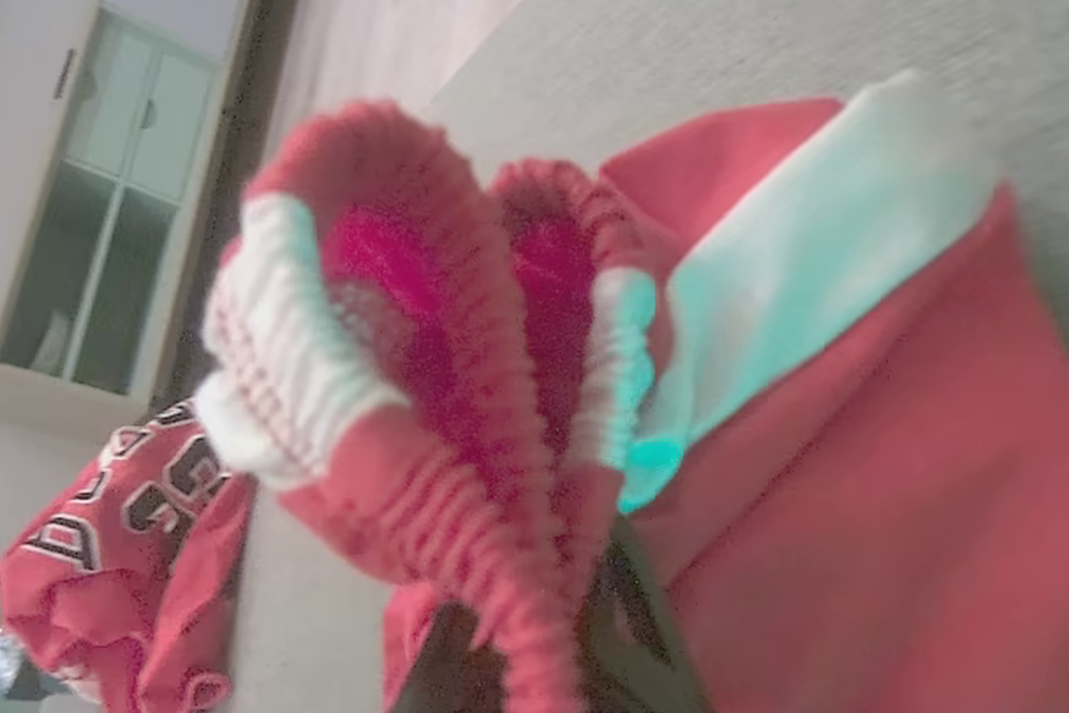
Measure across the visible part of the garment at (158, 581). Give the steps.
Physical size: about 12.1 cm
Opposite edges: (67, 488), (224, 648)
Size in the image = sqrt((224 - 67)^2 + (648 - 488)^2) = 224 px
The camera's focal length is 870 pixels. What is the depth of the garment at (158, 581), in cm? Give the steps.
Depth = focal length * physical size / size in the image = 870 * 12.1 / 224 = 47.0 cm
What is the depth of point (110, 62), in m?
2.19
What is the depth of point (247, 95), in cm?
273.8
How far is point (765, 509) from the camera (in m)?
0.14
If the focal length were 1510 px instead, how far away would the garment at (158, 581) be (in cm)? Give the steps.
Depth = focal length * physical size / size in the image = 1510 * 12.1 / 224 = 81.6 cm
